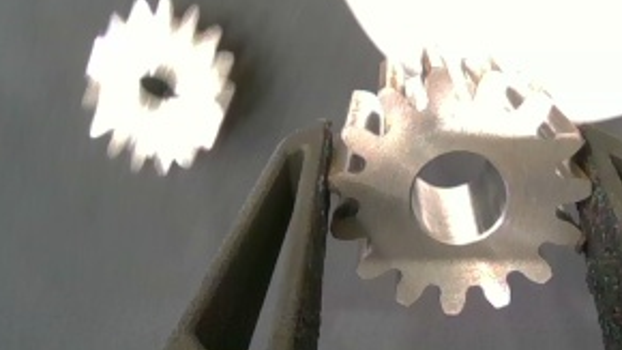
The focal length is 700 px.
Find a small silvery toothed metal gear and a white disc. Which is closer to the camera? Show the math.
Small silvery toothed metal gear: at (423, 190), depth ≈ 11.9 cm
White disc: at (614, 16), depth ≈ 20.2 cm
Compare the depths: 11.9 < 20.2
Closer: small silvery toothed metal gear
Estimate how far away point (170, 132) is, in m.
0.198
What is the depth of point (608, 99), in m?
0.207
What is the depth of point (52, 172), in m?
0.230
